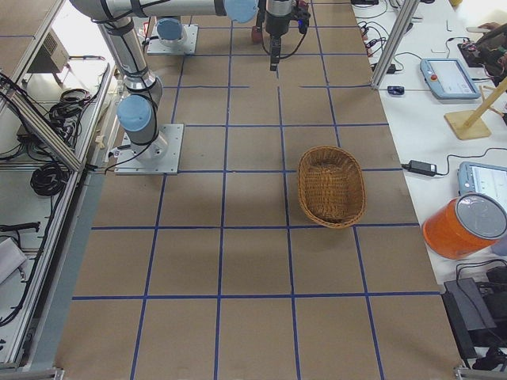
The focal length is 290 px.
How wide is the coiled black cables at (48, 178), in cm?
23.7
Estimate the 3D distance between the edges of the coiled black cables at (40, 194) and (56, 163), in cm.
21.4
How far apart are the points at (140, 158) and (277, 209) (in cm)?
59.0
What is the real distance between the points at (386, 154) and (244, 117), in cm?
63.3
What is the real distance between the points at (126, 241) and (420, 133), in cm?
136.1
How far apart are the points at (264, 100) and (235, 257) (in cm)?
76.8
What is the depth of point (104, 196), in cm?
112.6
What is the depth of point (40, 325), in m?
1.649
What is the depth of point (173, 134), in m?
1.263
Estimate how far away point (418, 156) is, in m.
1.308
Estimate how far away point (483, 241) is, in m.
0.913
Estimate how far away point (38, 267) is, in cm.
164.9
